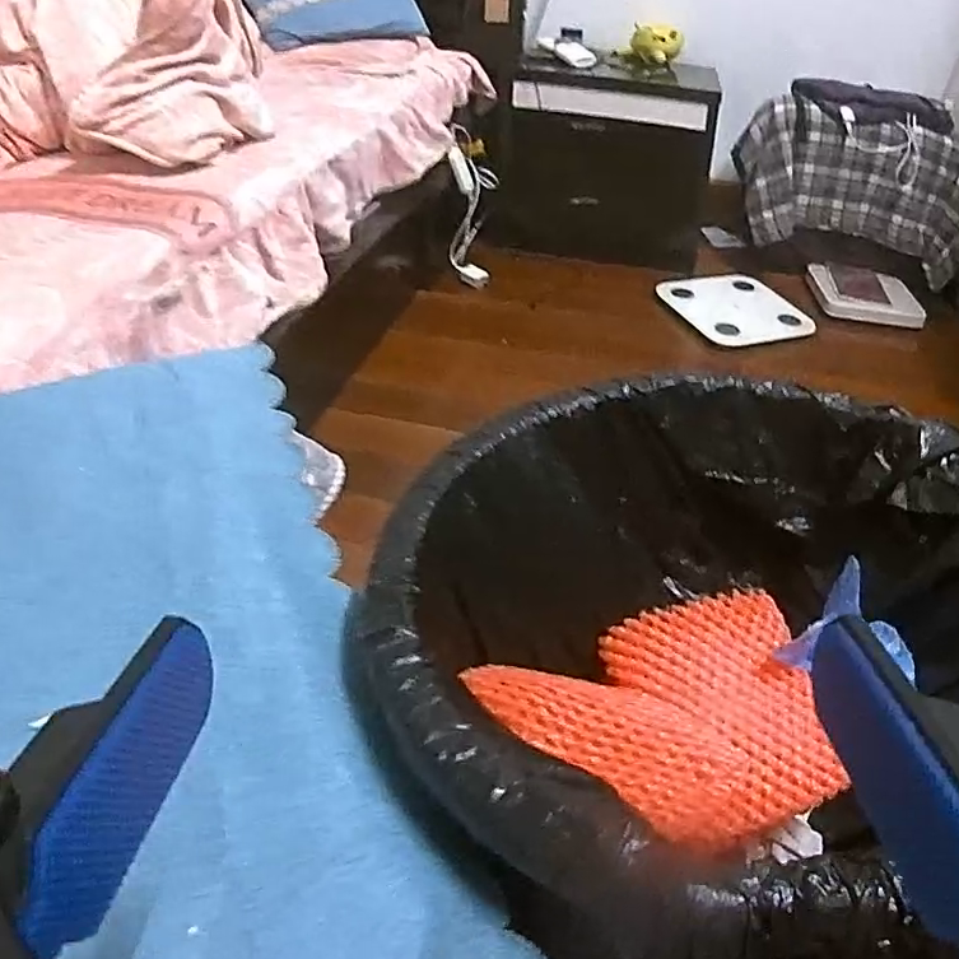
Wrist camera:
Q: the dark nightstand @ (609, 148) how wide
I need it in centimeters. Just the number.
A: 50
